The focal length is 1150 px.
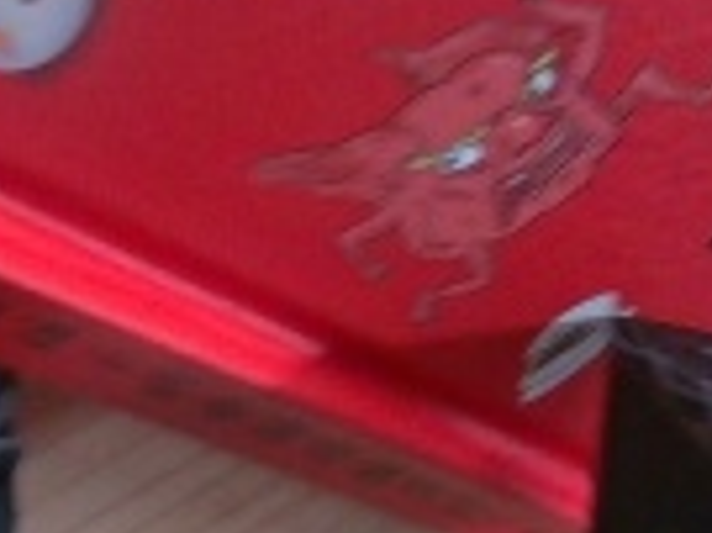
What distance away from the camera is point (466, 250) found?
94 mm

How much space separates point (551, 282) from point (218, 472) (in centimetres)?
8.5

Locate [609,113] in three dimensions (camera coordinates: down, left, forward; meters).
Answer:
(-0.011, -0.018, 0.090)

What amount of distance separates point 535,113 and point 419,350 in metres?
0.022

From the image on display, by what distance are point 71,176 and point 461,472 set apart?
0.144 ft

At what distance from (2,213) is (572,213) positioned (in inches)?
1.74

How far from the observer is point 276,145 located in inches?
3.34

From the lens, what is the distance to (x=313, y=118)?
84mm

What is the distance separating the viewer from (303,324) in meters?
0.094

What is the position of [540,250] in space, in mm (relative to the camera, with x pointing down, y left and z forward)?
(-1, -14, 95)

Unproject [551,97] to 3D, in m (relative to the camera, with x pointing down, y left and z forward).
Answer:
(-0.012, -0.014, 0.088)

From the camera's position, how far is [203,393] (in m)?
0.092

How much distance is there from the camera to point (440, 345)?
0.099m

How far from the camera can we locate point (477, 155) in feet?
0.293

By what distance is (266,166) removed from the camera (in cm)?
8.6

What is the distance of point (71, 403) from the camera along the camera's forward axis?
15.5 cm

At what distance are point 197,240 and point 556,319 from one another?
32 mm

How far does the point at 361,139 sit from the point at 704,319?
0.037 meters
